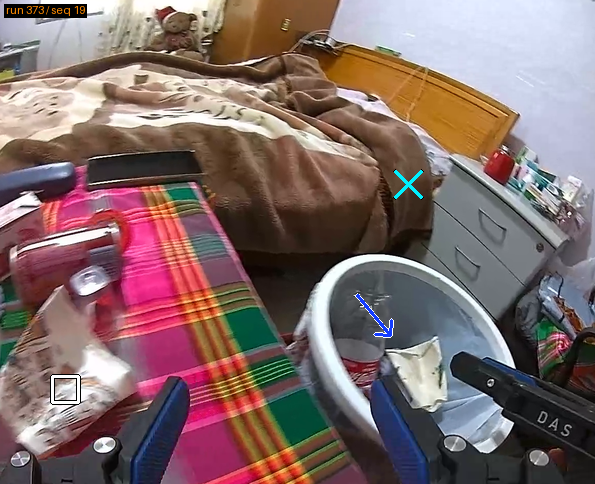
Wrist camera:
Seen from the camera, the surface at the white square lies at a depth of 13cm.
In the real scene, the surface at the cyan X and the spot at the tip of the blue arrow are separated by 53cm, point to point.
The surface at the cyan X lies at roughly 80cm from the camera.
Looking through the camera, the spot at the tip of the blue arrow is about 39cm away.
